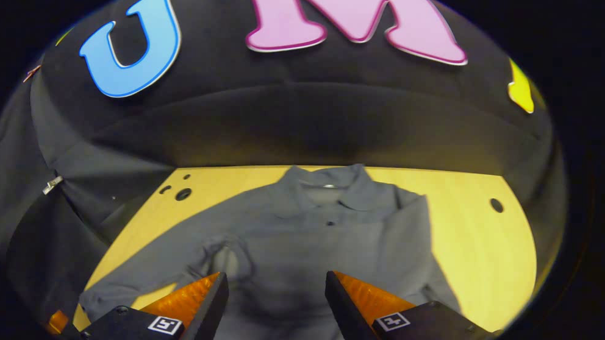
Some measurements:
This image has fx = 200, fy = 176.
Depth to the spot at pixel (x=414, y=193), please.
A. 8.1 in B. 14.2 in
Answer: B. 14.2 in
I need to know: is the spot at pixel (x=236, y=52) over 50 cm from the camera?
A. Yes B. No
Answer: B. No
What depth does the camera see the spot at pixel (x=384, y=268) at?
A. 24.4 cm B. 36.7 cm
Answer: A. 24.4 cm
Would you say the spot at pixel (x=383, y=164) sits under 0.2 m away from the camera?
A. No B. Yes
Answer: A. No
